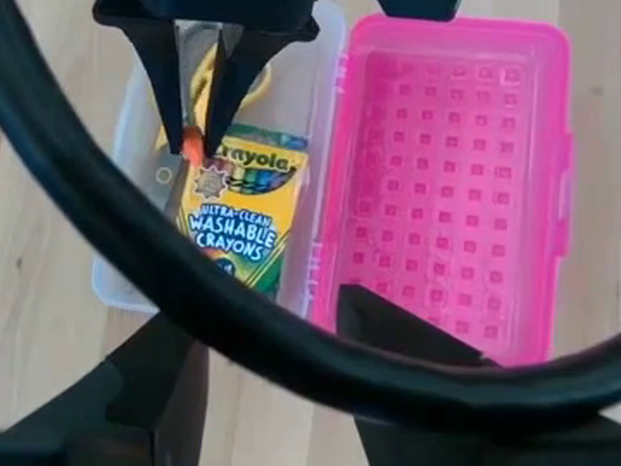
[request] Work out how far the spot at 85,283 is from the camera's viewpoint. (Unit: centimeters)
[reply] Estimated at 35.6 centimeters.
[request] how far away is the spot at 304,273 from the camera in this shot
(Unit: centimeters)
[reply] It's roughly 34.7 centimeters from the lens.
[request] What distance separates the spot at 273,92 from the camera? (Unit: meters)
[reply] Close to 0.389 meters.
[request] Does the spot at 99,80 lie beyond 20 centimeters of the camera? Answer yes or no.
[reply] Yes
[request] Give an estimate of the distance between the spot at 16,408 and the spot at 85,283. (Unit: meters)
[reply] Roughly 0.092 meters in a straight line.
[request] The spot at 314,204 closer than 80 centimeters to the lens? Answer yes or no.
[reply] Yes
